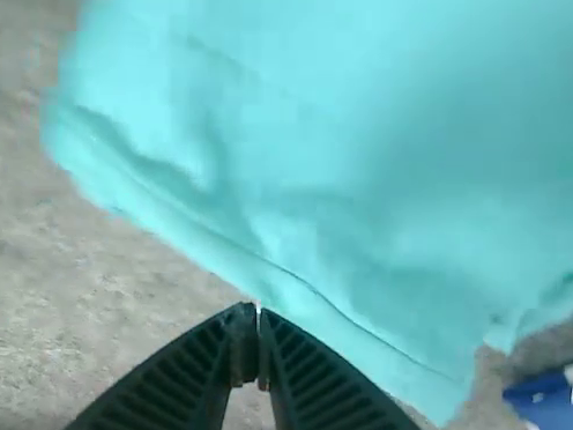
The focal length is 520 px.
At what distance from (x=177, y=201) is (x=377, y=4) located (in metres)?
0.085

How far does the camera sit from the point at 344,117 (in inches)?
6.48

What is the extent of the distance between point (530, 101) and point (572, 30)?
21mm

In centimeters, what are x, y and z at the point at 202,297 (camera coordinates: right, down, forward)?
(-3.4, 3.3, 20.8)

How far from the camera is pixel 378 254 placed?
18.5 cm

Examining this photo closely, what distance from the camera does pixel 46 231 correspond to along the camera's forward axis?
0.647 ft

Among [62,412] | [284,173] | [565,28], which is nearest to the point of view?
[565,28]

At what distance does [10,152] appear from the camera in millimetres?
181

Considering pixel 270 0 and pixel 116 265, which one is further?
pixel 116 265

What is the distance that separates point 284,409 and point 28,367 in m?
0.184

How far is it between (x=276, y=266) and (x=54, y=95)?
0.091 metres

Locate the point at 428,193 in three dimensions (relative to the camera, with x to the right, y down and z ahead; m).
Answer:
(0.048, -0.007, 0.175)

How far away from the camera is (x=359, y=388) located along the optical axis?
0.098 m

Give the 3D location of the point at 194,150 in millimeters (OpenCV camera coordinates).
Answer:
(-30, -21, 169)

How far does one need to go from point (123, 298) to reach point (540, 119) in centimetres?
16.5

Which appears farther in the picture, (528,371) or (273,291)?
(528,371)

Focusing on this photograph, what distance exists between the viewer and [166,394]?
0.317 ft

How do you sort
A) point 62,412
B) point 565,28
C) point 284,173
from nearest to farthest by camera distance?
1. point 565,28
2. point 284,173
3. point 62,412

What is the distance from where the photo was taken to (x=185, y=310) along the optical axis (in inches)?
8.37

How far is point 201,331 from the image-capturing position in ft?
0.386

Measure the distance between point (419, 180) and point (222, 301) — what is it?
0.091 meters

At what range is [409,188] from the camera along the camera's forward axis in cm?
17.5

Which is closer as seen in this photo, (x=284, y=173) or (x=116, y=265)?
(x=284, y=173)
